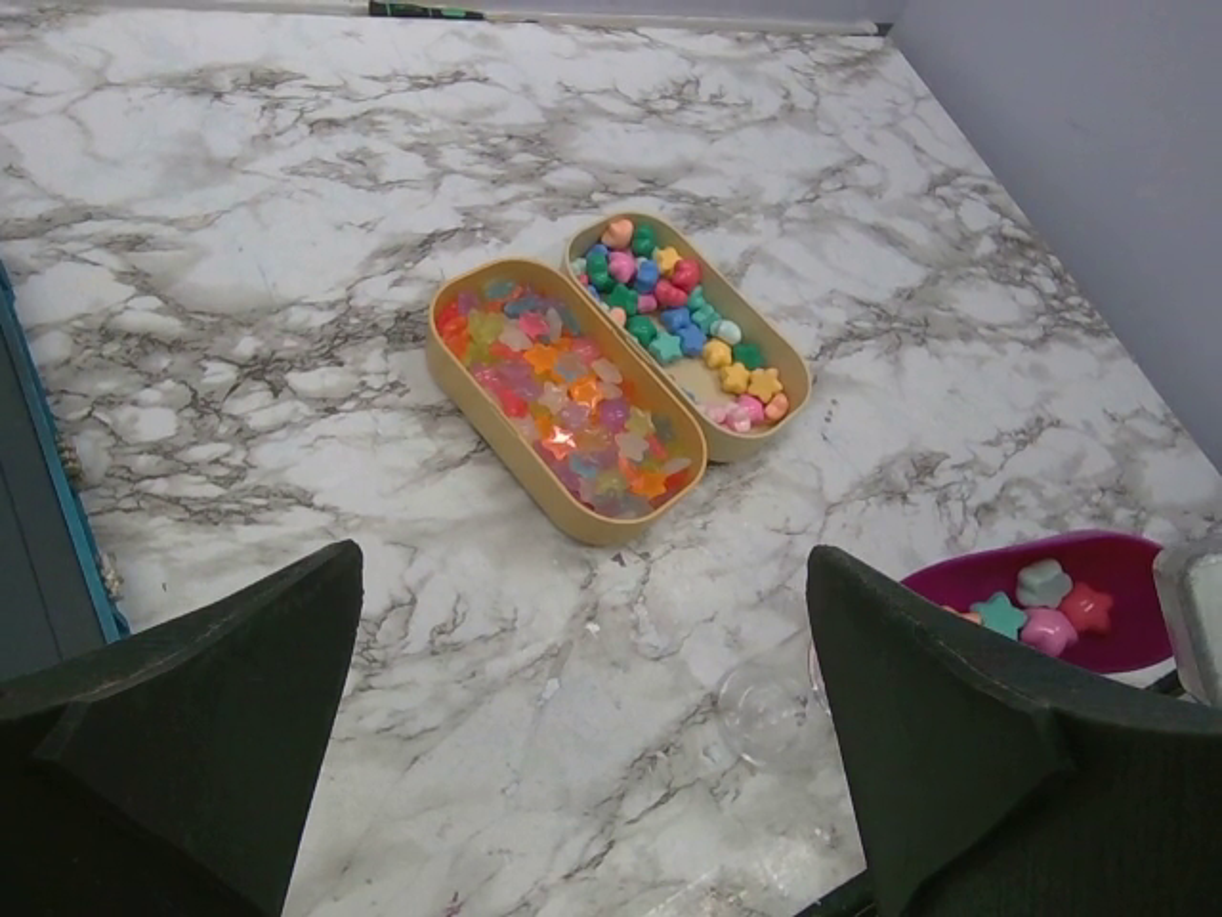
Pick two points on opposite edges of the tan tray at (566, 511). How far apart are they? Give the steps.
True size ≈ 11.0 cm
Edges: (492, 450), (624, 340)
Apparent size = sqrt((624 - 492)^2 + (450 - 340)^2) = 172 px
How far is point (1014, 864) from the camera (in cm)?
7.3
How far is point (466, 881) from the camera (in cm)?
34.7
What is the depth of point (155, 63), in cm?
51.4
